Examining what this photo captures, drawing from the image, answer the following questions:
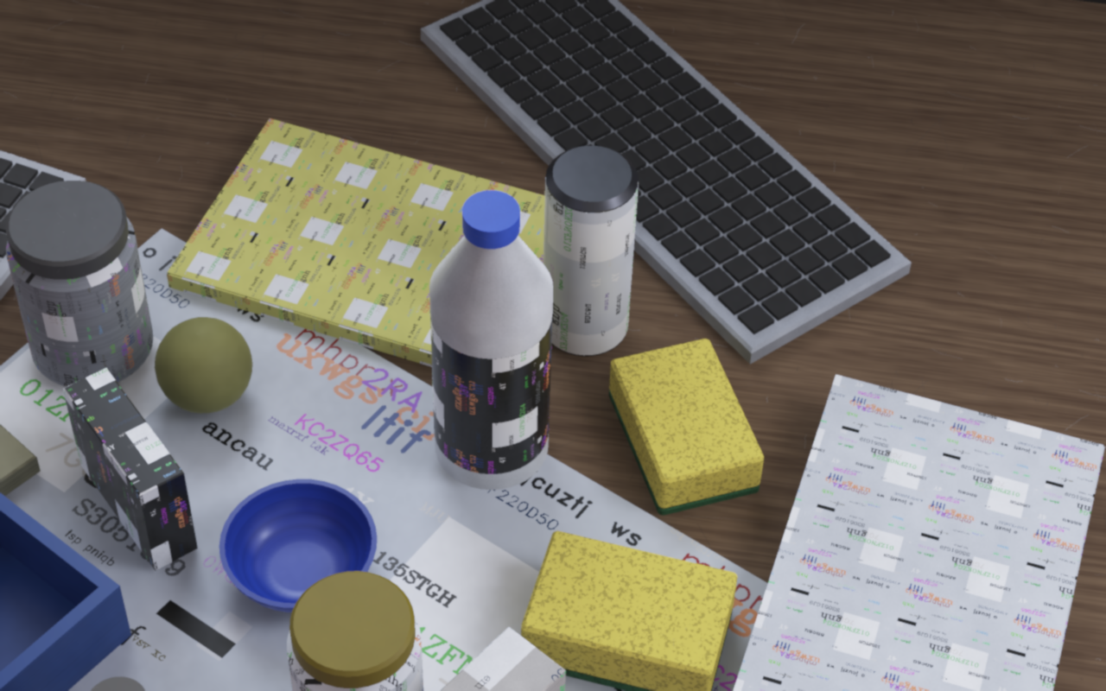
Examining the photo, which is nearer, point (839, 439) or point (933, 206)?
point (839, 439)

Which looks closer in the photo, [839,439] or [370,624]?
[370,624]

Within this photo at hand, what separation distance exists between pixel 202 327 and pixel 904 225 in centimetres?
45.8

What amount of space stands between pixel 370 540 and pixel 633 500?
0.16 meters

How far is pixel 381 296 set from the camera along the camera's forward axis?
52.19 inches

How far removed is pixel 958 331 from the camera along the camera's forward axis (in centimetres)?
133.6

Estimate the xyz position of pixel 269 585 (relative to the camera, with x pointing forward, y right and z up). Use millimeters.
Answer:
(1197, -157, -133)

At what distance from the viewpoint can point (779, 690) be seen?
112.5 centimetres

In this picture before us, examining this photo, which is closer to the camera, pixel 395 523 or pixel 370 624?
pixel 370 624

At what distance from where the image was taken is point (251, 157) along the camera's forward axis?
4.597 feet

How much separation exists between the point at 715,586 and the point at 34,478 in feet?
1.31

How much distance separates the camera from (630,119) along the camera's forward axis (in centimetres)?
142.8

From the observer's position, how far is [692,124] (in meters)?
1.43

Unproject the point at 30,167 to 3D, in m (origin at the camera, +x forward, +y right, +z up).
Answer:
(1.387, -0.335, 0.114)

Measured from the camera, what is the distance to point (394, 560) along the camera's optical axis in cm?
121.5

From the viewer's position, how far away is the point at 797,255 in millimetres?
1352

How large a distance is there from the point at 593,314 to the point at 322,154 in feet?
0.78
